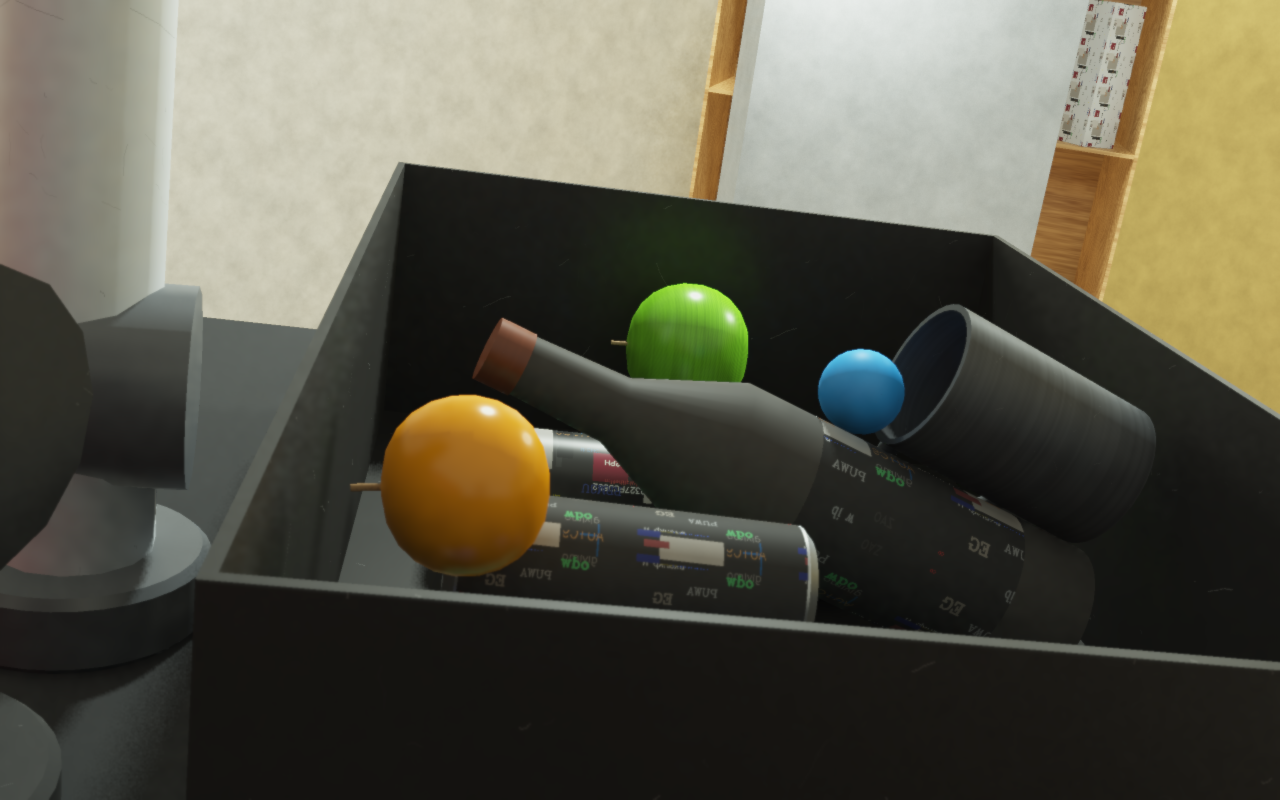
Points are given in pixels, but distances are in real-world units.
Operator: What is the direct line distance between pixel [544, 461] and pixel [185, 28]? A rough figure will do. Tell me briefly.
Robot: Around 286 cm, point to point.
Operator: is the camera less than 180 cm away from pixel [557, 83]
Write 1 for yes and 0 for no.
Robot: 0
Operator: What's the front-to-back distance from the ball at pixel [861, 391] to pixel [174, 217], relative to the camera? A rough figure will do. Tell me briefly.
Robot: Just about 250 cm.
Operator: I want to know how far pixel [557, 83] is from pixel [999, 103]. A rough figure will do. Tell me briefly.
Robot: Around 180 cm.
